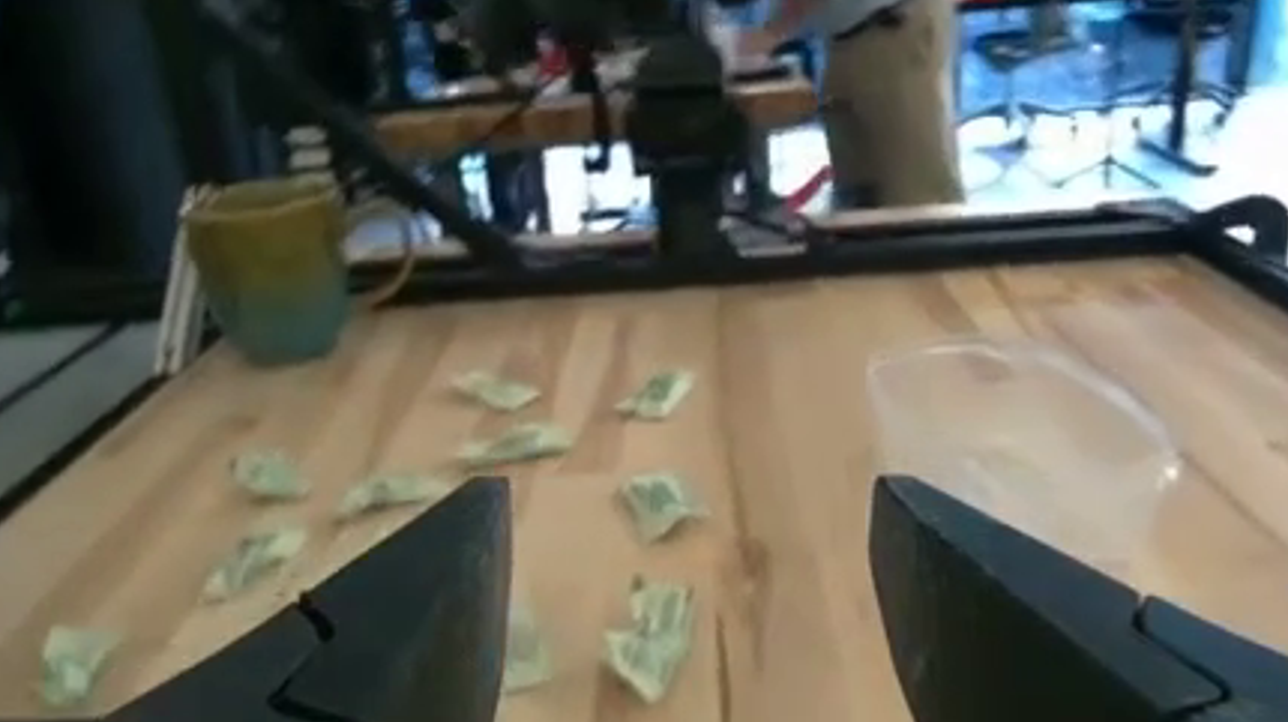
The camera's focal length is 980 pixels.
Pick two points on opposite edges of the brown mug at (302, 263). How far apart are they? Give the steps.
Physical span ~ 12.7 cm
Opposite edges: (292, 179), (314, 357)
Apparent span = sqrt((314 - 292)**2 + (357 - 179)**2) = 179 px
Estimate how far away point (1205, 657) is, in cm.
6.5
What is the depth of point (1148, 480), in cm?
36.6
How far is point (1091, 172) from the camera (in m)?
3.835
